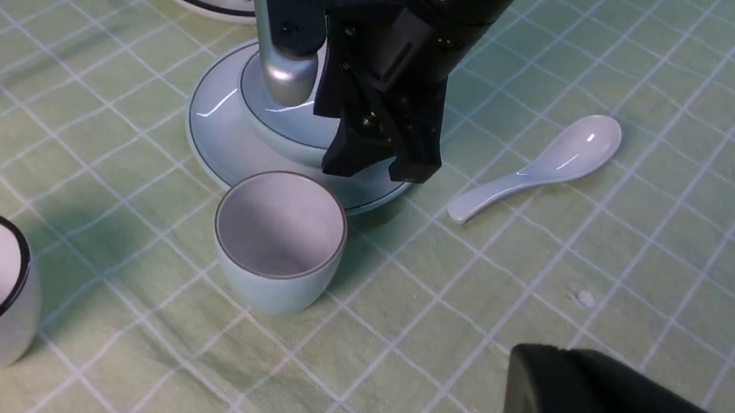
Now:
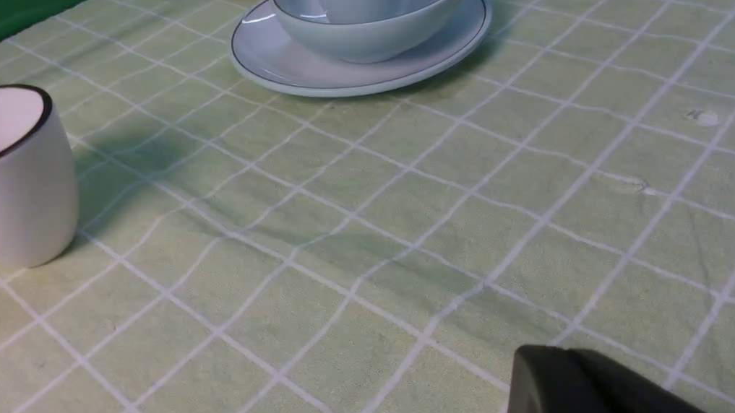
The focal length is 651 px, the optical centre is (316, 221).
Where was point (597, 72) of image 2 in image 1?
[510, 221]
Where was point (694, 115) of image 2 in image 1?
[576, 294]
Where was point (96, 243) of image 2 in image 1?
[53, 349]
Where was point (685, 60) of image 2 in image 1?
[581, 223]
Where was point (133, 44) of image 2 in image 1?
[81, 70]
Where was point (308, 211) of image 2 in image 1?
[253, 342]
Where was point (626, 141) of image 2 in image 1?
[519, 310]
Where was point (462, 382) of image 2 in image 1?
out of view
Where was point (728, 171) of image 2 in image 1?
hidden
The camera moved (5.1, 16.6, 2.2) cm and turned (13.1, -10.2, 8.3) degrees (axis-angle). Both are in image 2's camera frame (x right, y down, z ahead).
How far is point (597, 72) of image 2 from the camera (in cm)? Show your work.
In image 1: (510, 221)
Lens distortion: small
With the camera's turn undone = (510, 221) rotated by (-13.1, 10.2, -8.3) degrees = (660, 338)
Shift in y = 338 − 72 = 266 px
Pixels from centre = 338 − 221 = 117 px
Depth = (focal length × move down − pixels from centre × move ahead) / shift = (651 × 16.6 − 117 × 2.2) / 266 = (10806.6 − 257.4) / 266 = 10549.2 / 266 = 39.7 cm
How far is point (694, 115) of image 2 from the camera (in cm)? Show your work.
In image 1: (576, 294)
Lens distortion: small
With the camera's turn undone = (576, 294) rotated by (-13.1, 10.2, -8.3) degrees = (761, 412)
Shift in y = 412 − 115 = 297 px
Pixels from centre = 412 − 221 = 191 px
Depth = (focal length × move down − pixels from centre × move ahead) / shift = (651 × 16.6 − 191 × 2.2) / 297 = (10806.6 − 420.2) / 297 = 10386.4 / 297 = 35.0 cm
